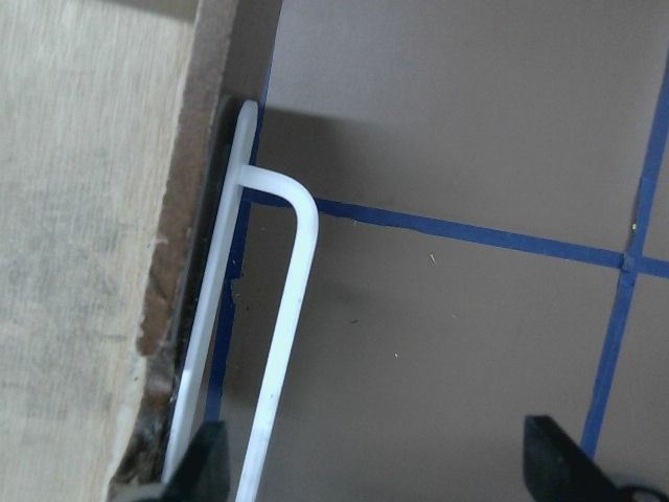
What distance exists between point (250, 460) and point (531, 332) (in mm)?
194

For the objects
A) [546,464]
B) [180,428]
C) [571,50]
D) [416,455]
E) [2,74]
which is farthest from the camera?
[416,455]

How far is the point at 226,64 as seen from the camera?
13.0cm

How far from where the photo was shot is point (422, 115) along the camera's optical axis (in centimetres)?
28.9

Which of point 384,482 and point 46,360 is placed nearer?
point 46,360

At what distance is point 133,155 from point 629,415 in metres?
0.31

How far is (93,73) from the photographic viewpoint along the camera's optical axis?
0.19 m

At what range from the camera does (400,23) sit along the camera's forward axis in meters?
0.29

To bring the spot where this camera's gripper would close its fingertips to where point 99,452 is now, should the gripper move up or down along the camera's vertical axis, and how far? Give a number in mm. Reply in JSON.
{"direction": "down", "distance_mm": 27}

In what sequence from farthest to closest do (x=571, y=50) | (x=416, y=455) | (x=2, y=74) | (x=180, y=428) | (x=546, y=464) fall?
(x=416, y=455) → (x=571, y=50) → (x=2, y=74) → (x=180, y=428) → (x=546, y=464)

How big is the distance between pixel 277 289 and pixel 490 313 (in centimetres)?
13.2

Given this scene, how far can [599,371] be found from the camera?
0.29 metres

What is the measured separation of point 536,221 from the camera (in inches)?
11.33

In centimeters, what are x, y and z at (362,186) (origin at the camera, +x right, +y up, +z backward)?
(1.6, 4.0, -29.6)

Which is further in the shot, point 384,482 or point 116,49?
point 384,482

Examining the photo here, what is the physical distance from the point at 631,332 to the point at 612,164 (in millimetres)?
100

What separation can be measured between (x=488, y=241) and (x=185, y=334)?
20.1 cm

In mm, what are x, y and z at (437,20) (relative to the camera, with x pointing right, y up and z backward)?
(60, 137, -285)

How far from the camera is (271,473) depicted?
1.034 feet

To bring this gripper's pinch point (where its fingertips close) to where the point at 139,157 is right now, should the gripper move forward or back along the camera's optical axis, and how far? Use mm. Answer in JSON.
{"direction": "forward", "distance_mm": 33}

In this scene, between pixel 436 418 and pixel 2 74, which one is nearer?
pixel 2 74

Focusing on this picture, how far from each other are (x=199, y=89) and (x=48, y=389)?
0.494 feet

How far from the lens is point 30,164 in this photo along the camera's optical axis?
192mm

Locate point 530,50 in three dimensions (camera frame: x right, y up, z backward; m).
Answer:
(0.113, 0.117, -0.281)

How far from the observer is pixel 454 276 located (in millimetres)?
295

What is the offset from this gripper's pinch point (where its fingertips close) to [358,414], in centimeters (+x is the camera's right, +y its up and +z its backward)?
(0.2, -4.4, -14.6)

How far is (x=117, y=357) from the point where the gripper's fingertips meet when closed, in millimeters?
112
